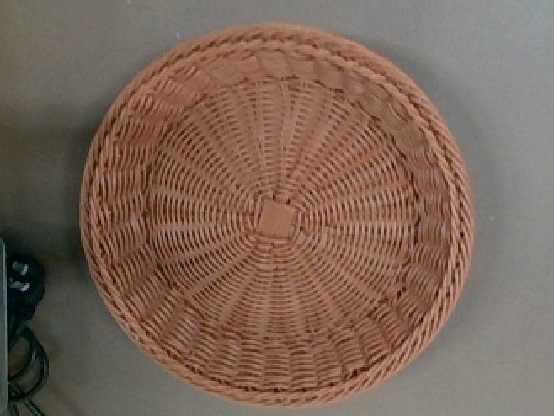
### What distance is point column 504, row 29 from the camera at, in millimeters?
~478 mm

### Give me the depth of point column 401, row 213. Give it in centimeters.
~50.6 cm

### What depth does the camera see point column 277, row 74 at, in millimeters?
~486 mm

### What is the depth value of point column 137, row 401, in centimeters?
~59.9 cm

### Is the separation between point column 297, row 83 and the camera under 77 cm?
Yep

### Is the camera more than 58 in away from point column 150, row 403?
Nope

